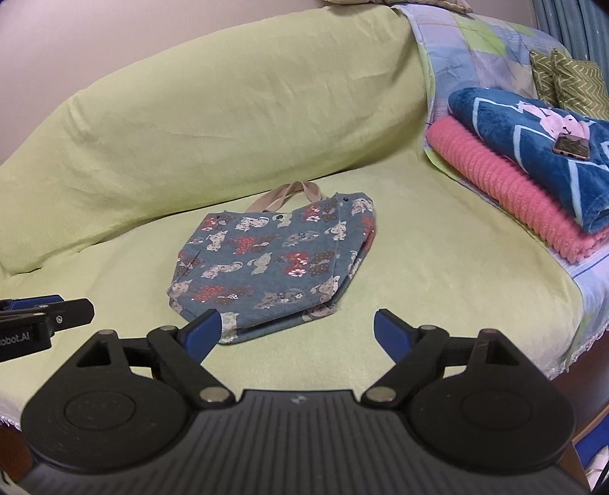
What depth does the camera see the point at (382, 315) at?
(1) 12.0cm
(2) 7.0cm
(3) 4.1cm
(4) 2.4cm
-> 1
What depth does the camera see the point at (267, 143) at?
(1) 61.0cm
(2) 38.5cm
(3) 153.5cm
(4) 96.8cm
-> 1
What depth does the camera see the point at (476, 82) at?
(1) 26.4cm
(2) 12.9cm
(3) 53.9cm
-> 3
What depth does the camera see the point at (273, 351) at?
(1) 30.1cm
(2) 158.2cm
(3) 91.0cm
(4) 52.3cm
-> 1
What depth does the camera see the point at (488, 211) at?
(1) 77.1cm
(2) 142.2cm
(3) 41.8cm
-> 3
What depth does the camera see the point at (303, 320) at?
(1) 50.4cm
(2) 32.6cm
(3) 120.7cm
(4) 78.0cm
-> 2
